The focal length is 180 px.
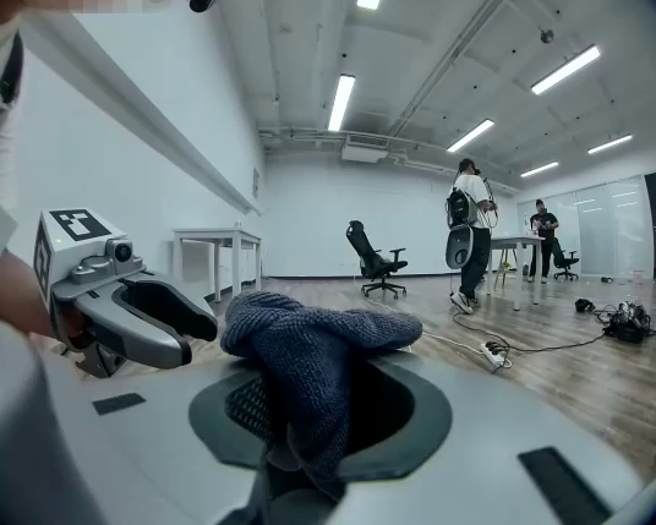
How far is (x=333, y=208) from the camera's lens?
416.2 centimetres

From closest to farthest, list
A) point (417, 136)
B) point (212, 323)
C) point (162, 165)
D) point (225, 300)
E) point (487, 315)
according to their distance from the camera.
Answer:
point (212, 323) → point (162, 165) → point (487, 315) → point (225, 300) → point (417, 136)

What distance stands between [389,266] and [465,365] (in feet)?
5.748

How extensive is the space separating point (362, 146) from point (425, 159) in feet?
6.226

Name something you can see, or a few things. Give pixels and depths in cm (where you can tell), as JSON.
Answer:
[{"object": "backpack", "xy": [466, 229]}, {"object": "office chair", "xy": [372, 263], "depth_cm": 247.3}, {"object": "power strip", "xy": [488, 353]}]

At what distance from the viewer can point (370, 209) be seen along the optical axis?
4.274m

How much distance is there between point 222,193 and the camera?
7.015 ft

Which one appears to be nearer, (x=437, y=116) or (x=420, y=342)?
(x=420, y=342)

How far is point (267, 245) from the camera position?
13.092ft

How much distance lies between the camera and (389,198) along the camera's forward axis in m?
4.333

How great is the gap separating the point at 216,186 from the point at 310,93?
225.2 cm

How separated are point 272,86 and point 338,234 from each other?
3.154 meters

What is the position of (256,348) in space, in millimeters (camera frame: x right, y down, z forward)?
(-30, 37, 72)

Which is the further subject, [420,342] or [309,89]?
[309,89]

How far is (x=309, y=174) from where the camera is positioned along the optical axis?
4.070 m

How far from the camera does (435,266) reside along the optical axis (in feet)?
14.831

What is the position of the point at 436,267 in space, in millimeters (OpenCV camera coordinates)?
(2865, 151, 4527)

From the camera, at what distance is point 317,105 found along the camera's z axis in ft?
8.907
